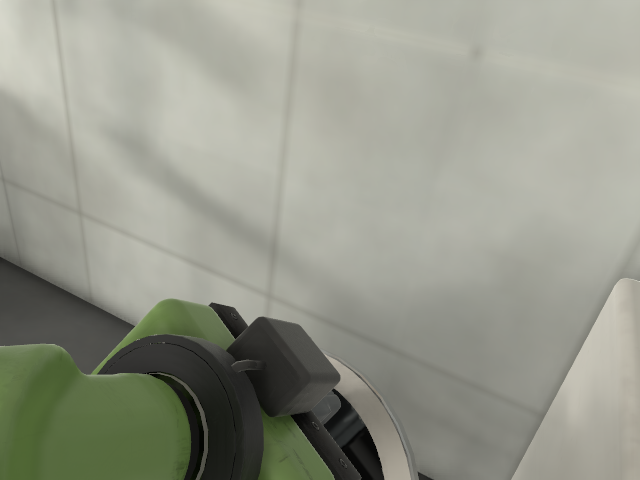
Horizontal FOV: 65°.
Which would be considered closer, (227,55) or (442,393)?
(227,55)

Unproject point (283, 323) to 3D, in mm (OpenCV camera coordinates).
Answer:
(-14, 33, 200)

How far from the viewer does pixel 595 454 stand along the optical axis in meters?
0.249

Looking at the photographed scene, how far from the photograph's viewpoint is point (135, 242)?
2.108ft

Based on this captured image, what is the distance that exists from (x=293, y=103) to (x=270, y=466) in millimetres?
355

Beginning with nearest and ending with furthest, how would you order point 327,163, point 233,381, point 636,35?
point 233,381 < point 636,35 < point 327,163

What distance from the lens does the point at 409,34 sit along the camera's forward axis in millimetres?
387

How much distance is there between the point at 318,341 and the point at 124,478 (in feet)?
1.464

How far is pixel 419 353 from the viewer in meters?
0.508

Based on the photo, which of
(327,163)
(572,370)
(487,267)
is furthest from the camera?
(327,163)

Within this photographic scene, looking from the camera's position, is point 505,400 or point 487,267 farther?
point 505,400

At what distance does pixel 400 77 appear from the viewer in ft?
1.324

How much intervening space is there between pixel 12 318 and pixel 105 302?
0.122 meters

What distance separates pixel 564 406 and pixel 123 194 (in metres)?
0.517

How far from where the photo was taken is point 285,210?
1.678ft

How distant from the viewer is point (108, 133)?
0.583 meters

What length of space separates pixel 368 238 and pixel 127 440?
36.8 cm

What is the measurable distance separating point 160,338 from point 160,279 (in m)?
0.500

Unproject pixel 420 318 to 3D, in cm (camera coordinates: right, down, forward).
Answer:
(9.8, 7.6, 49.0)

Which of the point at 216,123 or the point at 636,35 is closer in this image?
the point at 636,35

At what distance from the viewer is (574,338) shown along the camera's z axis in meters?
0.426

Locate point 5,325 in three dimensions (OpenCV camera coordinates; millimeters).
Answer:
(-429, 117, 687)

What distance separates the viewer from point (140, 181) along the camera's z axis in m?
0.592
